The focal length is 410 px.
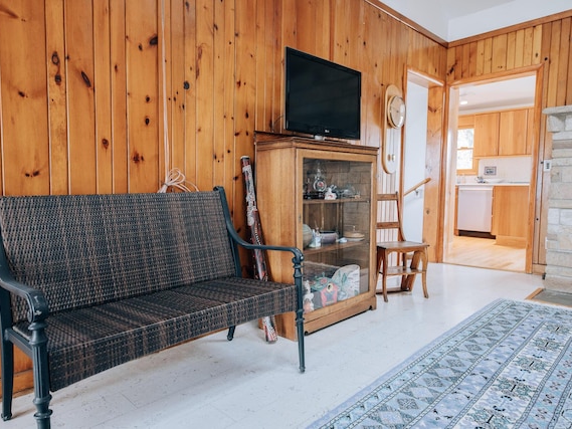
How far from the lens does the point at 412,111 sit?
4.84 m

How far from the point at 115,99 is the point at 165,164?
0.43 meters

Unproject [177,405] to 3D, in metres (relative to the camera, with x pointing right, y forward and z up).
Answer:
(-0.46, 1.72, -0.81)

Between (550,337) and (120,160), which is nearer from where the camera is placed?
(120,160)

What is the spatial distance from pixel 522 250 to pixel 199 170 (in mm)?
5451

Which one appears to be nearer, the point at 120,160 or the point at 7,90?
the point at 7,90

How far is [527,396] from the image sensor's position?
1.80 m

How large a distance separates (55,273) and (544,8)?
5.02 meters

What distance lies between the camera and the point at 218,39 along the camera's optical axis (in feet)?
8.27

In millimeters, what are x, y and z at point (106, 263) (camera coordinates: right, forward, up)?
(-821, 1826, -224)

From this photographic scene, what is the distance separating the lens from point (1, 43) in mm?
1709

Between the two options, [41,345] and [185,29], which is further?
[185,29]

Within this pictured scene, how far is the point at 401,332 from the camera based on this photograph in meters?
2.61

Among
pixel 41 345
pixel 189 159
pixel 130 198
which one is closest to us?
pixel 41 345

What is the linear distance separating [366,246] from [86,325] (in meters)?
2.07

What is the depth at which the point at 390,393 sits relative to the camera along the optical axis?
1.81 meters

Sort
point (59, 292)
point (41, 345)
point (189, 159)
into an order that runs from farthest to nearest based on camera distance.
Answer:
point (189, 159) → point (59, 292) → point (41, 345)

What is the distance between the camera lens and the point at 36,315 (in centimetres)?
119

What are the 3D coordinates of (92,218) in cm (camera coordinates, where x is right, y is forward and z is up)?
(-89, 184, -2)

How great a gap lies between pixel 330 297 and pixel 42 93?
2.02 metres

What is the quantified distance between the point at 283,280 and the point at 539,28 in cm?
395

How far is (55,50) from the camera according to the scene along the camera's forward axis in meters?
1.86

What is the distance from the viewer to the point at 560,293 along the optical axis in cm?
364
